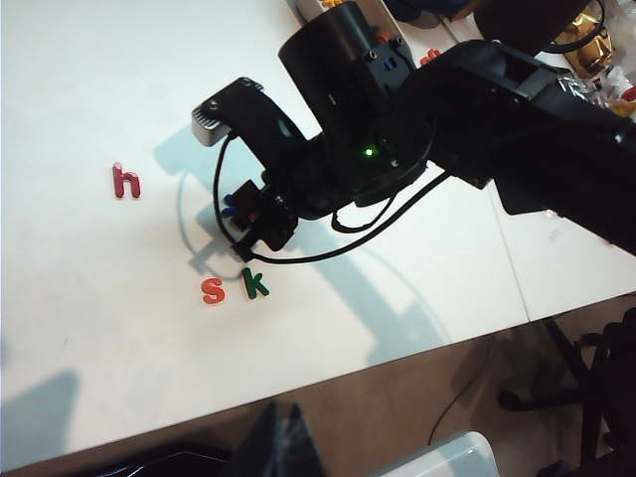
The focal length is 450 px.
Camera distance of point (x=96, y=338)? (in cm) 36.9 centimetres.
Tell me the distance from the camera to point (x=260, y=251). (in cm) 46.4 centimetres.
Farther one, point (x=315, y=317) or point (x=598, y=386)? Point (x=598, y=386).
Range to point (x=279, y=227)? (in cm) 36.8 centimetres.
Does point (x=507, y=333) sit beyond the 100 centimetres mark from the camera? Answer yes or no. Yes.
Calculate the distance from point (x=315, y=317) to point (x=507, y=333). (in cm) 155.4 centimetres.
Compute the depth of point (x=541, y=457) in camera coordinates. (in cm) 171.1 centimetres.
